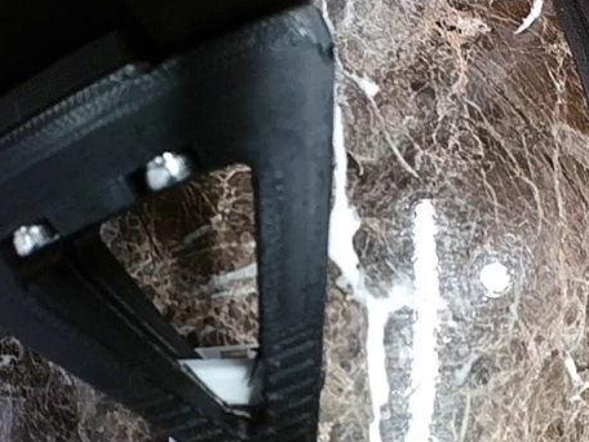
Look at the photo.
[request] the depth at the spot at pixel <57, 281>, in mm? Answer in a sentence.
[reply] In camera coordinates, the spot at pixel <57, 281> has a depth of 59 millimetres.
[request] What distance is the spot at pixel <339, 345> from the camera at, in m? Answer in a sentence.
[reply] The range from the camera to the spot at pixel <339, 345> is 0.12 metres.
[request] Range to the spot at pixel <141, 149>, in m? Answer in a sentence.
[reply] Looking through the camera, the spot at pixel <141, 149> is about 0.05 metres away.
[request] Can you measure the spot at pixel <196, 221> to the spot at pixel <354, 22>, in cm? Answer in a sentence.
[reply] A string stretched from the spot at pixel <196, 221> to the spot at pixel <354, 22> would measure 10 centimetres.
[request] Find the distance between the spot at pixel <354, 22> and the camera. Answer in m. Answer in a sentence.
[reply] From the lens, the spot at pixel <354, 22> is about 0.17 metres away.
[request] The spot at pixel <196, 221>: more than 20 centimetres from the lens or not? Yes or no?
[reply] no
